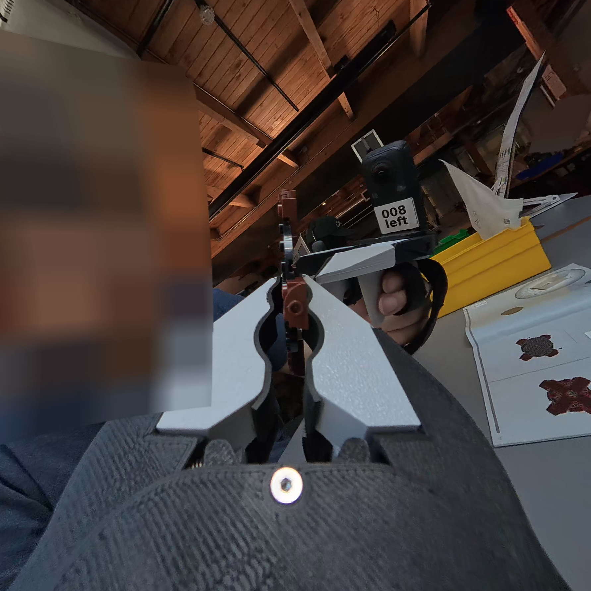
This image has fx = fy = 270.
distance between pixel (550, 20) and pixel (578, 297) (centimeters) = 754
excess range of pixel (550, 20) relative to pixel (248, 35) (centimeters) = 201
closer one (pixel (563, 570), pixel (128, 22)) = pixel (563, 570)
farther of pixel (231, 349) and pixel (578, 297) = pixel (578, 297)
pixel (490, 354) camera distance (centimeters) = 35
